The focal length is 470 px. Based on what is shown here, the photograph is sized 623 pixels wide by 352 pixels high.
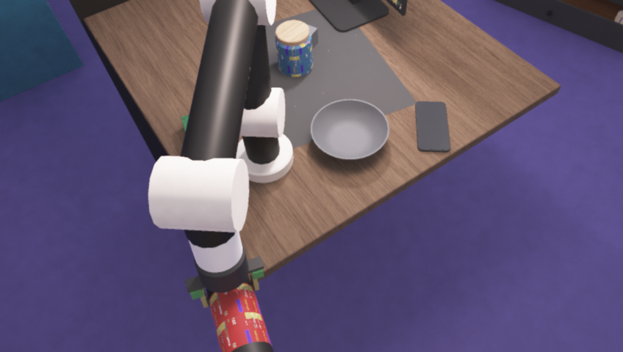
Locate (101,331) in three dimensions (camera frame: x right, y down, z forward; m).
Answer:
(-0.756, 0.560, 1.711)

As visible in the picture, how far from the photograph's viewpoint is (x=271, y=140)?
3.138ft

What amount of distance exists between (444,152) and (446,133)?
0.159 ft

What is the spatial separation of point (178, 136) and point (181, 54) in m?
0.288

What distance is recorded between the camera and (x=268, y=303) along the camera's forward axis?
1740 mm

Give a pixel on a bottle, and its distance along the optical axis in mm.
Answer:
(239, 320), 728 mm

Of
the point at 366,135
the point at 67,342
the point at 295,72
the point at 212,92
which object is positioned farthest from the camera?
the point at 67,342

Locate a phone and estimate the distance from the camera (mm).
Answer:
[432, 127], 1076 mm

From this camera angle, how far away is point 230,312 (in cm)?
74.0

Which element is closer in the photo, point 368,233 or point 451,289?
point 451,289

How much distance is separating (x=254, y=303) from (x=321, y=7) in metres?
0.899

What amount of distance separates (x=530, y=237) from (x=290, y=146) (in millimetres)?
1241

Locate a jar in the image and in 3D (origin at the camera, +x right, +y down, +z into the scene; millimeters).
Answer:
[294, 48], at (-41, -301, 1119)

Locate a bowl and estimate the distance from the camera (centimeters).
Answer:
[350, 129], 108.9 centimeters

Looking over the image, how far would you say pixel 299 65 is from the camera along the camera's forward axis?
3.814 feet

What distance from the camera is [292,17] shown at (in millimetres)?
1335

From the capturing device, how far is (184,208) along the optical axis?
22.86 inches

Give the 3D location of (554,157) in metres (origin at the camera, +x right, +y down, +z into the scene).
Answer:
(1.048, -0.081, 2.048)

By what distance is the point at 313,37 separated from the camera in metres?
1.232

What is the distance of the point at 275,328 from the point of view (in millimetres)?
1688

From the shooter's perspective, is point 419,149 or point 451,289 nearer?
point 419,149
